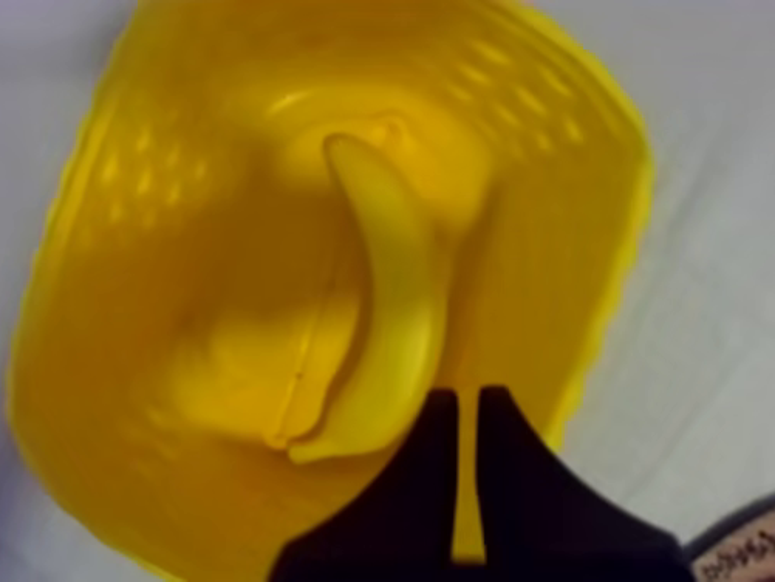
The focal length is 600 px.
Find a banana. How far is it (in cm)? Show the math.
Position in the image: (389, 294)
Opposite edges: (358, 454), (394, 168)
Size in pixels = sqrt((394 - 358)^2 + (454 - 168)^2) = 288 px
True size: about 14.0 cm
Depth = focal length * true size / size in pixels = 600 * 14.0 / 288 = 29.2 cm
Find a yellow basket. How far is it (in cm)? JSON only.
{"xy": [596, 169], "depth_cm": 21.3}
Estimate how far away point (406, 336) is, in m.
0.29
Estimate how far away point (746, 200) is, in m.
0.32
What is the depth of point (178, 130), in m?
0.23
